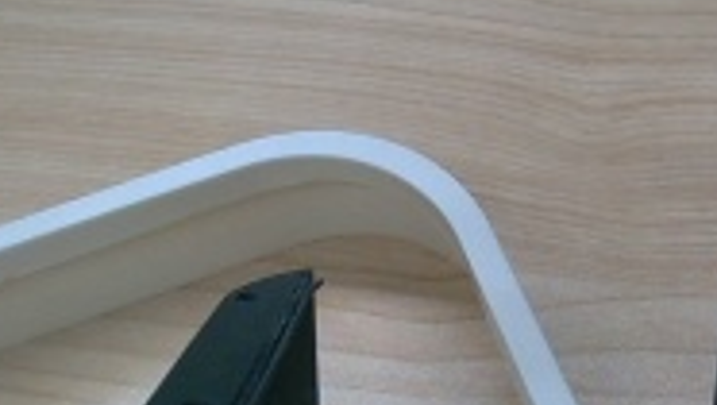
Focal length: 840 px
As far as I can tell, the spot at pixel (614, 214) is 17.3 cm from the camera.
Seen from the camera, the spot at pixel (379, 82) lies at a depth of 21.2 cm.
The nearer to the camera, of the handle located at (310, 163) and the spot at pixel (541, 32), is the handle located at (310, 163).
The estimated depth of the spot at pixel (414, 283) from the camera is 17.4 cm.
The camera sees the spot at pixel (584, 206) at a depth of 17.6 cm.
